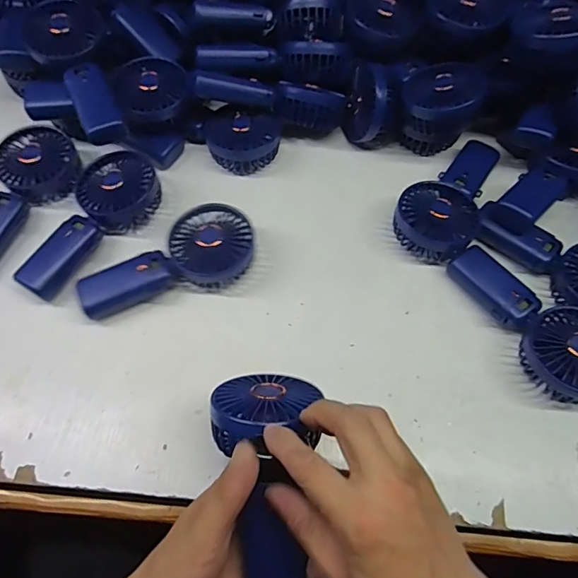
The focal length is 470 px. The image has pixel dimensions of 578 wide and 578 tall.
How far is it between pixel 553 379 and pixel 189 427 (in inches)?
12.84

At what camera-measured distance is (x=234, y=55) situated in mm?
532

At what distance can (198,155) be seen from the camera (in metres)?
0.578

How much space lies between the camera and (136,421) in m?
0.426

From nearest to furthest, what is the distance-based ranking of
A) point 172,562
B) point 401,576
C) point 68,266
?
1. point 401,576
2. point 172,562
3. point 68,266

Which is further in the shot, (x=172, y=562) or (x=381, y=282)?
(x=381, y=282)

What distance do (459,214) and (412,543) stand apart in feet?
1.127

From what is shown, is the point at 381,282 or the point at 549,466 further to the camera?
the point at 381,282

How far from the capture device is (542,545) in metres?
0.402

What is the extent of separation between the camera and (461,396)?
0.447 metres

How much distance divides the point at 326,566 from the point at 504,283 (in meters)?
0.331

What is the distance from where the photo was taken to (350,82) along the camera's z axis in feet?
1.874

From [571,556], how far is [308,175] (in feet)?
1.531

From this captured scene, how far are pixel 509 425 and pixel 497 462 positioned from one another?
0.126 ft

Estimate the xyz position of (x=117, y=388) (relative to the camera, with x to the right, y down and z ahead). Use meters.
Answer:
(-0.161, 0.094, 0.438)

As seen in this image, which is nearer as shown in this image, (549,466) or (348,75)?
(549,466)

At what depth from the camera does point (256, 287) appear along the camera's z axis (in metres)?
0.497

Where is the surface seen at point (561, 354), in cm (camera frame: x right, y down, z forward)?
(24.8, 6.0, 42.5)

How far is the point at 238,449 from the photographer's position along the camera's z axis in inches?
10.69

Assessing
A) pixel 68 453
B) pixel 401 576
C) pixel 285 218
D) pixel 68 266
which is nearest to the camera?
pixel 401 576

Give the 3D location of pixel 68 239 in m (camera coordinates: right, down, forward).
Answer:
(-0.229, -0.052, 0.483)

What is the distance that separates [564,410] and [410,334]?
0.515ft

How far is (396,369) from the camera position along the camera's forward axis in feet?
1.488
